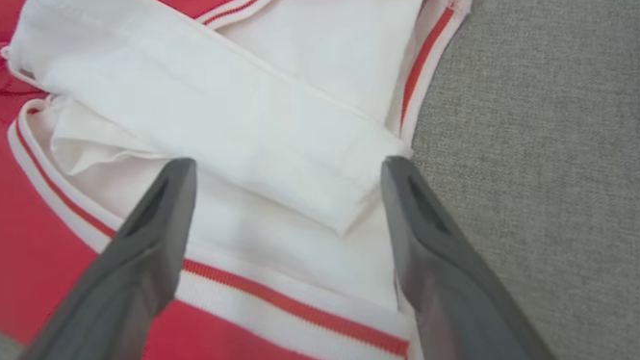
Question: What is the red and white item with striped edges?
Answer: A piece of clothing

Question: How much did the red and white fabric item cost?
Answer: I can't tell its price from the photo.

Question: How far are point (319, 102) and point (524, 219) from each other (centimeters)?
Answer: 6.8 cm

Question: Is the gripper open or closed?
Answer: Open

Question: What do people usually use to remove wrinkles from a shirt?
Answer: An iron

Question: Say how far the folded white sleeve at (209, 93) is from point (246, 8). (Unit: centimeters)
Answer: 3.7 cm

